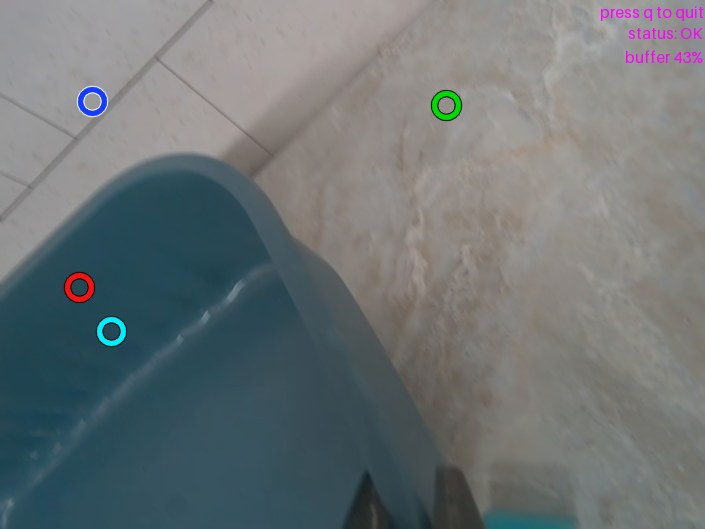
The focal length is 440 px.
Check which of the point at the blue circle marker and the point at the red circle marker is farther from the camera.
The point at the blue circle marker
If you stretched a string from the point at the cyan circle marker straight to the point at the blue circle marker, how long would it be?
113mm
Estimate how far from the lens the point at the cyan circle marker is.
204mm
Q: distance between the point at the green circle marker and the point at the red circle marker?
175mm
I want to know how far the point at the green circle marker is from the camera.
218mm
